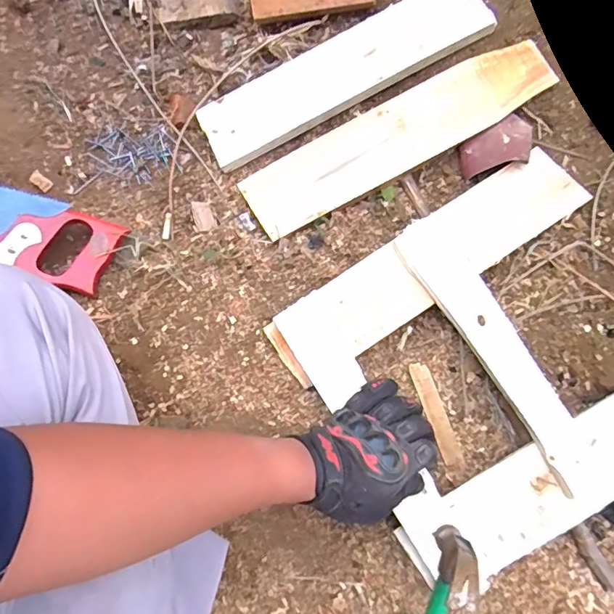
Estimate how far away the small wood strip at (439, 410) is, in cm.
56.4
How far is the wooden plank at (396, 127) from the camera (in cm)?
59.4
